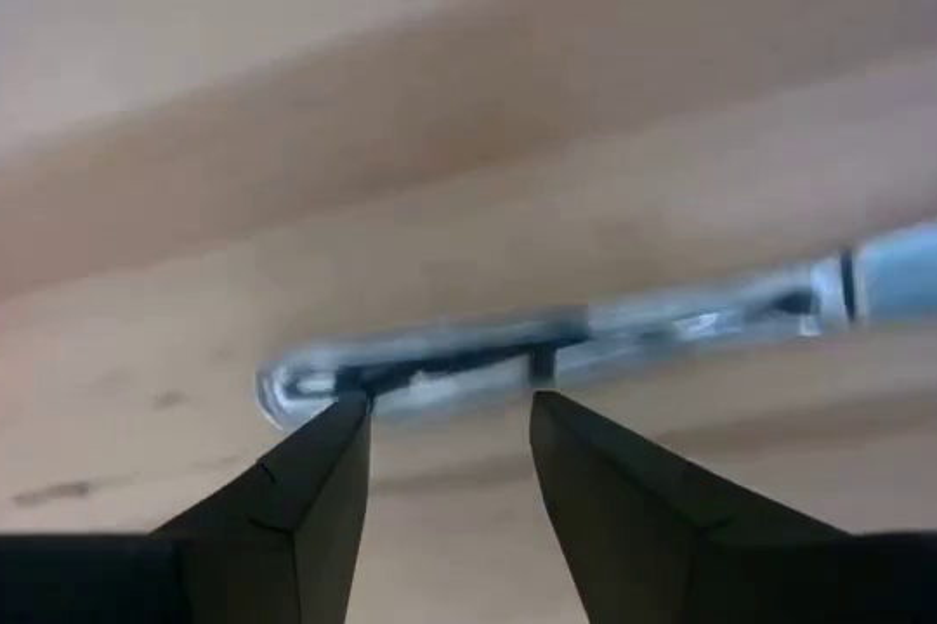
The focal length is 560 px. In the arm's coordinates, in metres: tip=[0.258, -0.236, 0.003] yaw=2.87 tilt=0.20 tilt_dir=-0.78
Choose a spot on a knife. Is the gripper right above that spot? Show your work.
Knife: pixel (568, 347)
Where the gripper would land: (455, 399)
Gap right in the picture ≈ 0.022 m
Gap up in the picture ≈ 0.012 m
Picture right, in the arm's axes = (cos(yaw), sin(yaw)) = (cos(2.87), sin(2.87)) = (-0.963, 0.268)
Picture up, in the arm's axes = (-sin(yaw), cos(yaw)) = (-0.268, -0.963)
Move = gap right × picture right + gap up × picture up = 0.022 × (-0.963, 0.268) + 0.012 × (-0.268, -0.963) = (-0.024, -0.006) m
Goal = tip + move = (0.258, -0.236) + (-0.024, -0.006) = (0.234, -0.242) m
Distance to move = √((-0.024)² + (-0.006)²) = 0.025 m
Lined up (within 0.02 m)? 0.025 ≥ 0.02, so no
